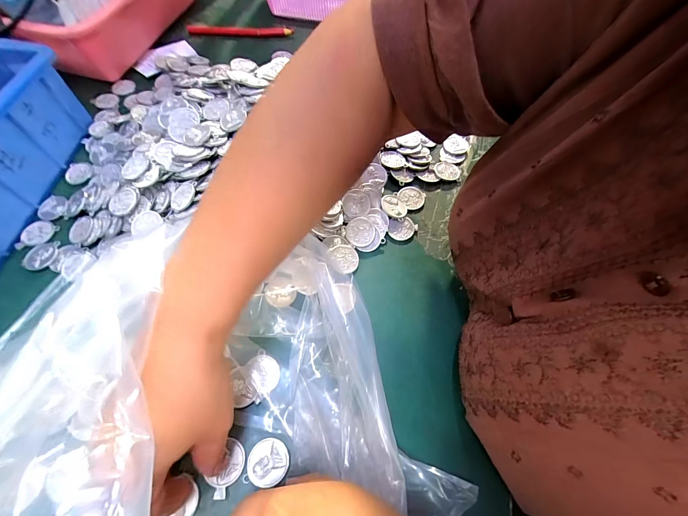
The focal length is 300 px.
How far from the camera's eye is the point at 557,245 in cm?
17.1

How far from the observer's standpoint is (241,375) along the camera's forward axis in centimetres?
24.0

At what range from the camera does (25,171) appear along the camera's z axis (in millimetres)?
294

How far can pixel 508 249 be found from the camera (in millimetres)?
204

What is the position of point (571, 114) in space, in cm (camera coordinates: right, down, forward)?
(12.1, -7.6, 16.0)

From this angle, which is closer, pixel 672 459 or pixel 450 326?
pixel 672 459

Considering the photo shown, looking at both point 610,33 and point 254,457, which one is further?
point 254,457

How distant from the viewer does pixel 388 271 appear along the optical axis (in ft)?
0.952

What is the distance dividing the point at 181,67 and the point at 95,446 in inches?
17.77

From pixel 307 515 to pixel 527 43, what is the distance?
25.6cm

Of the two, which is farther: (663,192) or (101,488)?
(663,192)

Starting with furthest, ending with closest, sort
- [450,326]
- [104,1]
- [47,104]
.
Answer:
[104,1] > [47,104] > [450,326]

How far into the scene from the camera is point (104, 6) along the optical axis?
1.131 feet

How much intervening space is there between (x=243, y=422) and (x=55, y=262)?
0.777 ft

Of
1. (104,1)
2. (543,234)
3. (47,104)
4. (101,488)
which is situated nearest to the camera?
(101,488)

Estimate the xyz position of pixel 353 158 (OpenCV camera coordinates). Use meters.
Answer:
(0.006, -0.069, 0.208)

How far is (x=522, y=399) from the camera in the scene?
17.1 centimetres

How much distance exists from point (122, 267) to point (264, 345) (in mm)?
128

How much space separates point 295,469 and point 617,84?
0.291 metres

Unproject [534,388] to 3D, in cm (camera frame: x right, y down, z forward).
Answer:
(10.5, 7.2, 16.6)

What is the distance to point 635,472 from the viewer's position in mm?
129

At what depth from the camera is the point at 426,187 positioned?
34.2cm

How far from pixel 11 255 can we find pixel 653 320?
0.479m
